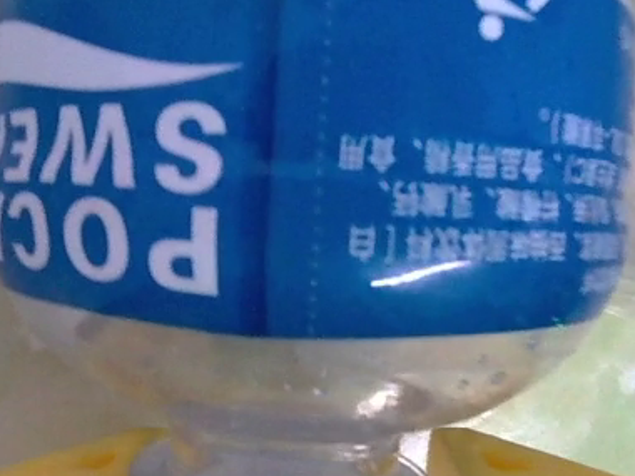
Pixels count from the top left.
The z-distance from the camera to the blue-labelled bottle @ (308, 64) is 0.051 metres.
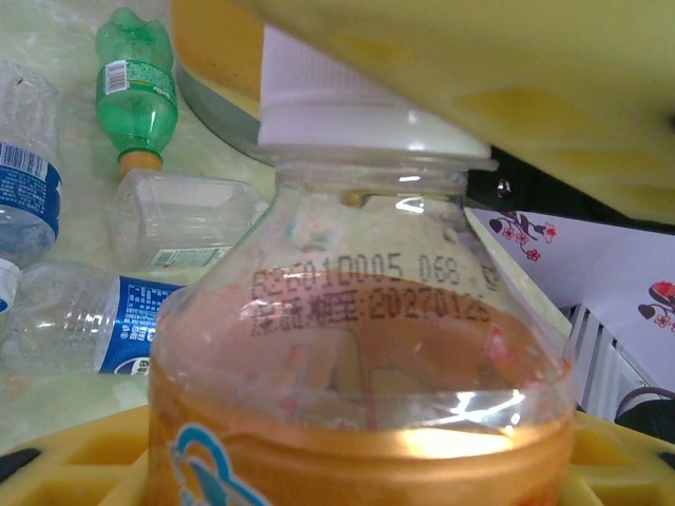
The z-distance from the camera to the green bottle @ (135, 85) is 0.319 metres.
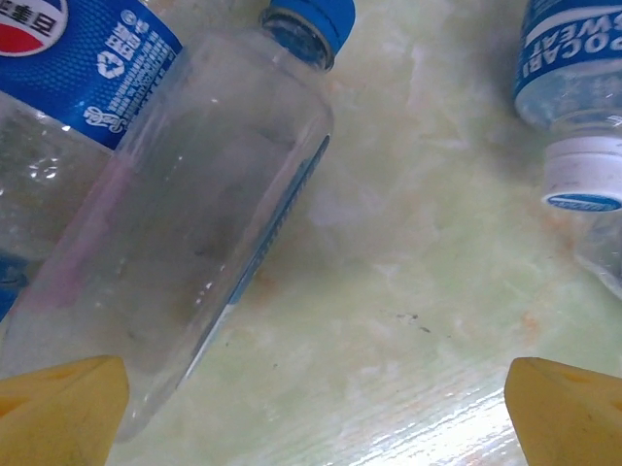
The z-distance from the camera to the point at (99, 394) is 0.083 metres.
